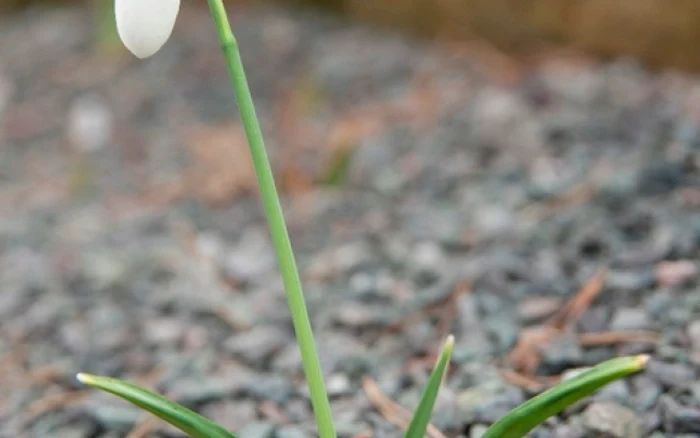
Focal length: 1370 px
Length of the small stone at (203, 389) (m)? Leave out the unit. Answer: 0.019
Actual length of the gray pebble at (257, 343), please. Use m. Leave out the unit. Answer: 0.018
